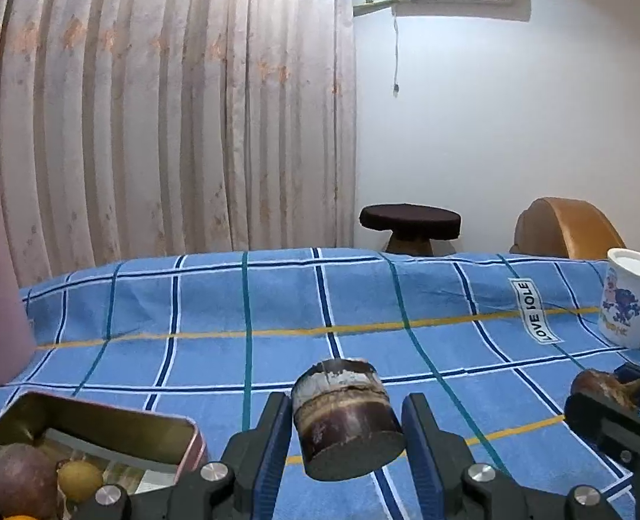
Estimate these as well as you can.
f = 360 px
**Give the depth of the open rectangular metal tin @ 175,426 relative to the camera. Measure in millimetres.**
171 mm

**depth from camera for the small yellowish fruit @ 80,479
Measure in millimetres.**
145 mm

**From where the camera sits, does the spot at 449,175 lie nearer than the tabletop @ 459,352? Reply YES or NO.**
NO

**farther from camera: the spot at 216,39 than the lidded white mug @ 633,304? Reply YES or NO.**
YES

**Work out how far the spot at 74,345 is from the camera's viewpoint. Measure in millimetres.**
323 mm

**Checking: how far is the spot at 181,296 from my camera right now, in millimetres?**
364 mm

